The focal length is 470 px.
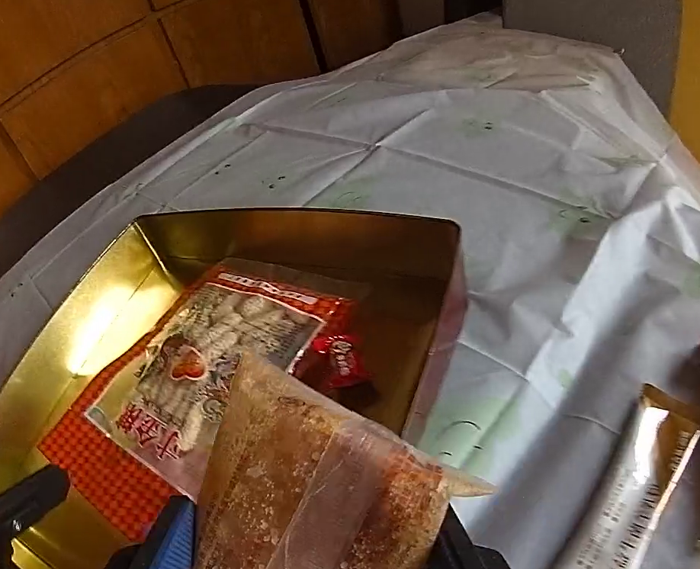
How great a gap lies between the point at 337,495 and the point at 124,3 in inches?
39.74

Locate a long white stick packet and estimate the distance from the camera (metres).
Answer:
(633, 510), 0.172 metres

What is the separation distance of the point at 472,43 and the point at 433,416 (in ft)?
2.272

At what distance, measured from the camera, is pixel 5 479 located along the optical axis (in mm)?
254

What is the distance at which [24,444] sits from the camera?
273 millimetres

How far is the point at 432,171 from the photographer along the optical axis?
0.411 m

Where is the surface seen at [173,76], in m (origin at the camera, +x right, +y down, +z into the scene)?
(-0.362, -0.469, 0.901)

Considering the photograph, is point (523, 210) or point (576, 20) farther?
point (576, 20)

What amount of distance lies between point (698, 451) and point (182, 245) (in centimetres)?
40.2

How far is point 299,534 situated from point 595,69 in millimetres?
744

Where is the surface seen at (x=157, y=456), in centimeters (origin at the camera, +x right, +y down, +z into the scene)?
(-11.3, 9.8, 24.4)

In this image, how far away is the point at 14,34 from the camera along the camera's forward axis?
610mm

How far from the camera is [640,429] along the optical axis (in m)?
0.202

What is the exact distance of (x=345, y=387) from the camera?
0.264 meters

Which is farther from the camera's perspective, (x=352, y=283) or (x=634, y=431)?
(x=352, y=283)

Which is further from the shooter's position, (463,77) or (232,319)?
(463,77)

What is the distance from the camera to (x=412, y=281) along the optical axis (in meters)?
0.314

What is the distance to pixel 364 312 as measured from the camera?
0.995ft
